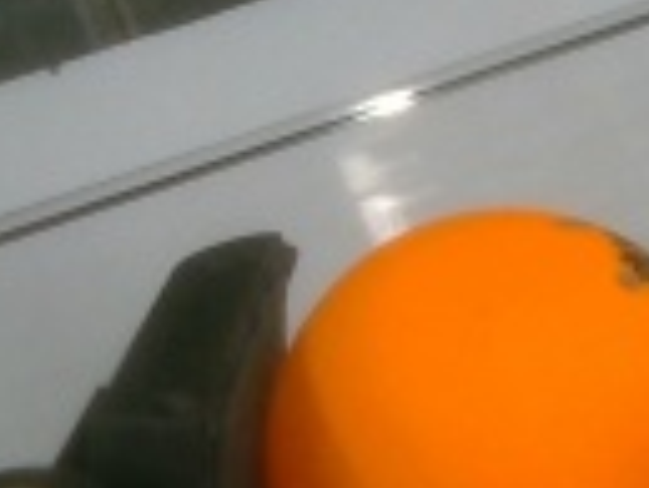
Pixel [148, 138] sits 27 centimeters from the camera.
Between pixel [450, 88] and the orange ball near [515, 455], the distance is 10 centimeters.
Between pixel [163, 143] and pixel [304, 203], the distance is 5 centimeters.
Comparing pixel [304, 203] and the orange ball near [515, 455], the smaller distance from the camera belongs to the orange ball near [515, 455].
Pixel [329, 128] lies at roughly 16 centimeters from the camera.
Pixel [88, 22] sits 133 centimeters from the camera.
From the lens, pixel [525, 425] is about 8 centimeters away.
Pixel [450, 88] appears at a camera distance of 17 centimeters.
